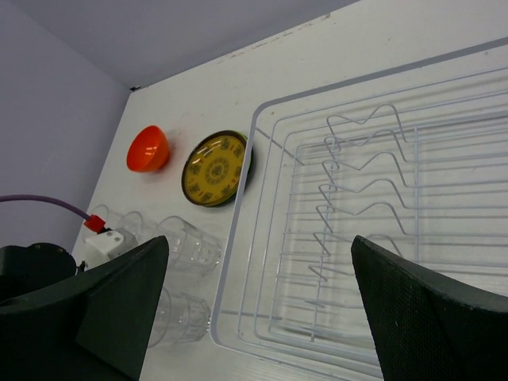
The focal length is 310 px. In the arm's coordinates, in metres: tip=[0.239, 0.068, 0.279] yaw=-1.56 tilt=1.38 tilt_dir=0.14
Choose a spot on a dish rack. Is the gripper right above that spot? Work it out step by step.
Dish rack: pixel (398, 164)
Where the gripper would land: (394, 300)
Gap right in the image ≈ 0.036 m
Gap up in the image ≈ 0.167 m
Image right, in the arm's axes = (cos(yaw), sin(yaw)) = (cos(-1.56), sin(-1.56)) = (0.011, -1.000)
Image up, in the arm's axes = (-sin(yaw), cos(yaw)) = (1.000, 0.011)
Move = gap right * image right + gap up * image up = 0.036 * (0.011, -1.000) + 0.167 * (1.000, 0.011) = (0.167, -0.034) m
Target = tip + move = (0.239, 0.068) + (0.167, -0.034) = (0.406, 0.034) m
Length of the move = sqrt(0.167^2 + (-0.034)^2) = 0.170 m
Lined up (within 0.02 m)? 0.170 >= 0.02, so no
